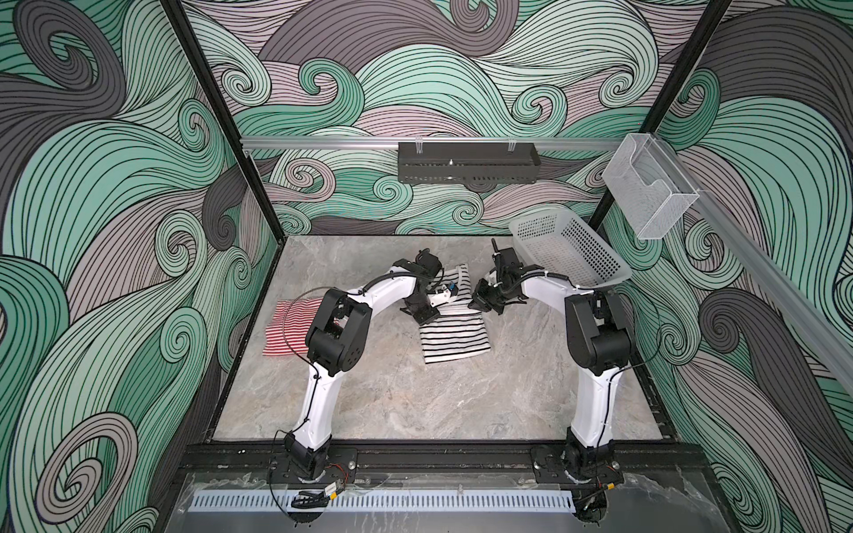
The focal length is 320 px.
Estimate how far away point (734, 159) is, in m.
0.695
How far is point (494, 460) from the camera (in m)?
0.769
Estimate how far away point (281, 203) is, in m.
1.164
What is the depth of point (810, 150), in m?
0.562
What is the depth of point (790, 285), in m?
0.582
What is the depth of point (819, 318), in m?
0.540
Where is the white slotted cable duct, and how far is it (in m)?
(267, 502), 0.708 m
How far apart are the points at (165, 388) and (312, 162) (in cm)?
71.8
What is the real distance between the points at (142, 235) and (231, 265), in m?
0.316
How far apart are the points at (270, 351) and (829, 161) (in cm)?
125.0
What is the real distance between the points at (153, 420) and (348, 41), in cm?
96.5
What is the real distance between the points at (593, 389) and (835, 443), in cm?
37.9
